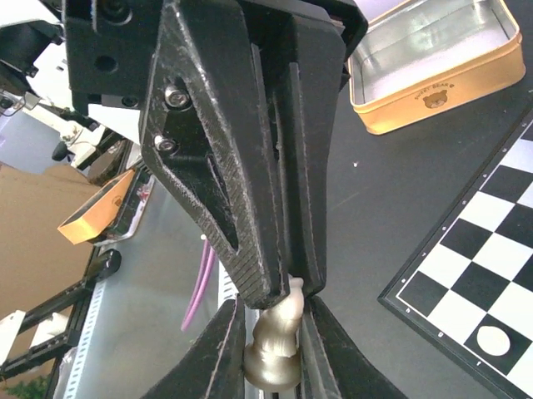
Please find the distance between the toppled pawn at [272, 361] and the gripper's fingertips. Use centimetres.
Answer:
Around 1.5 centimetres
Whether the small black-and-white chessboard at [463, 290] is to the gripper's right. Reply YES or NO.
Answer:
YES
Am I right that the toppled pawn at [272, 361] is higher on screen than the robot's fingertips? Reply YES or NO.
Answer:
NO
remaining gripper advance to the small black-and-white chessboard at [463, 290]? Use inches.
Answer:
Around 5.6 inches
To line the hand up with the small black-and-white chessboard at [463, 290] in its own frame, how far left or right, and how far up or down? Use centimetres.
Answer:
Right 16.3 centimetres, down 11.5 centimetres
